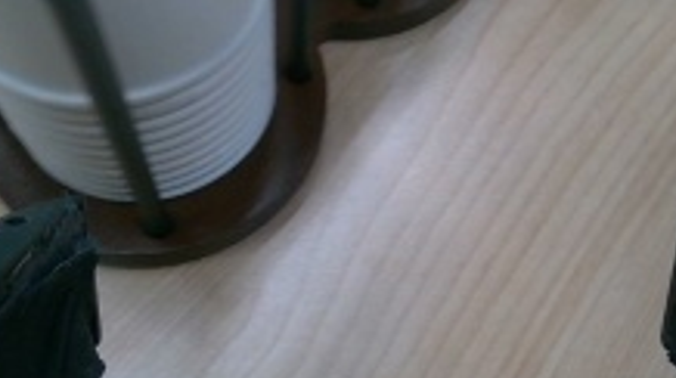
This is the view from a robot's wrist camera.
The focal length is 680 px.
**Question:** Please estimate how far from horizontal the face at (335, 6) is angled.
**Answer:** 8°

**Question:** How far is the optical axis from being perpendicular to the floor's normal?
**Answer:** 63°

